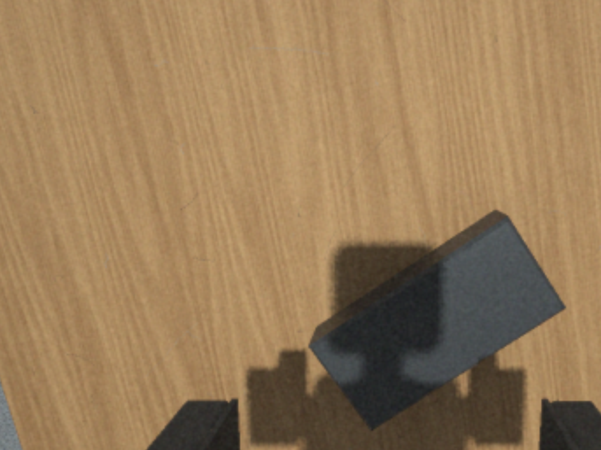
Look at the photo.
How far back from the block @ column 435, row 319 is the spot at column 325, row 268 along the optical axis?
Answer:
0.031 meters
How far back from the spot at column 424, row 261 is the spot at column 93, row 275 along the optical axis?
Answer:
0.036 meters
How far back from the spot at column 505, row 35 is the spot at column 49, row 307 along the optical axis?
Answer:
0.045 meters
